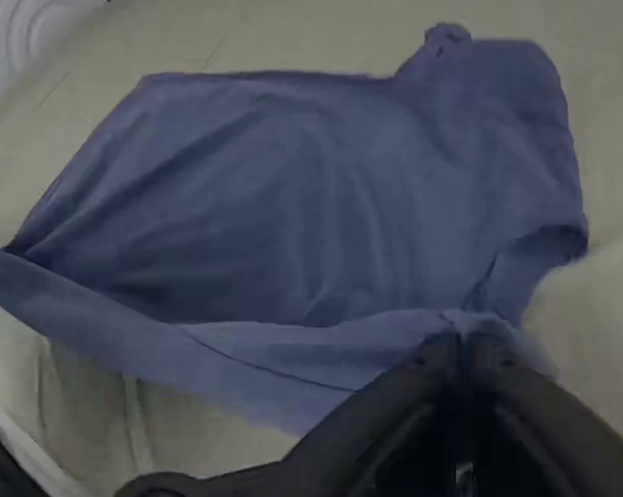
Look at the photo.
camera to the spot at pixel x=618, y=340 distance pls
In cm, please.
Somewhere near 21.6 centimeters.
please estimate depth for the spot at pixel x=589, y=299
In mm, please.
Around 237 millimeters.
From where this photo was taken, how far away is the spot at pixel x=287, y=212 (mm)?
The depth is 337 millimeters.
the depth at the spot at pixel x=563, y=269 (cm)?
I'd say 25.6 centimeters.
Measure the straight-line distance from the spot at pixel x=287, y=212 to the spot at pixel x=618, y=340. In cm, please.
About 25.3 centimeters apart.
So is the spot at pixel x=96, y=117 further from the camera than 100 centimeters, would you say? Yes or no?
no
